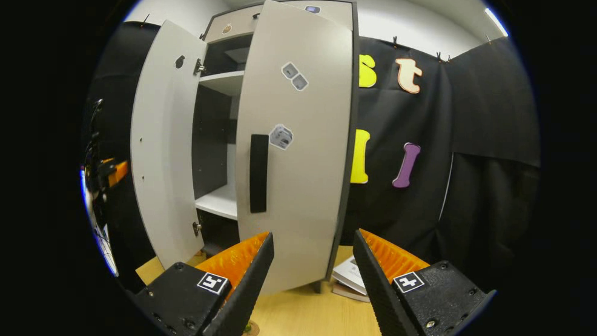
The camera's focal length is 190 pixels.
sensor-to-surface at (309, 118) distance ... 33 cm
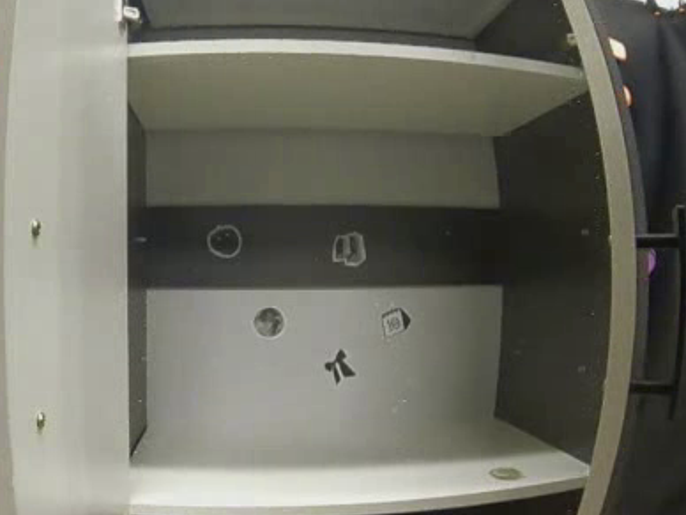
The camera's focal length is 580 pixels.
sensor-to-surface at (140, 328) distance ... 63 cm
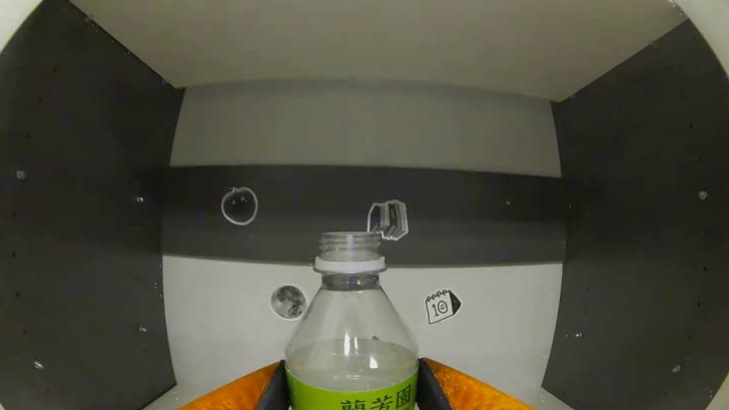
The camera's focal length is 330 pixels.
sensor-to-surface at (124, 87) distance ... 23 cm
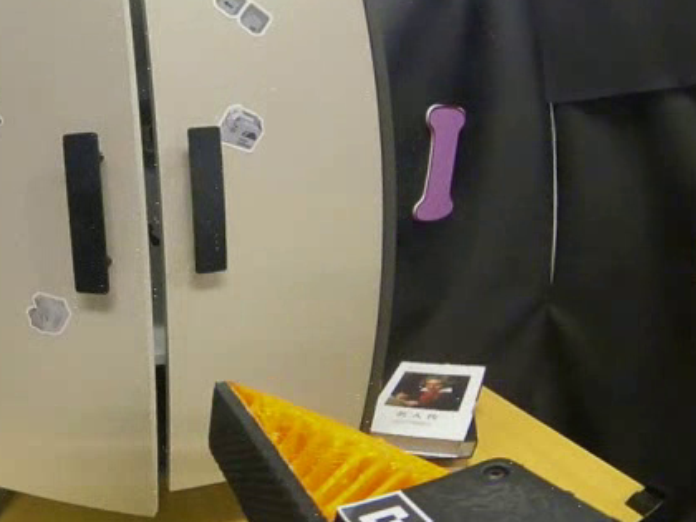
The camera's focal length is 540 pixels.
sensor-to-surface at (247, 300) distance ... 50 cm
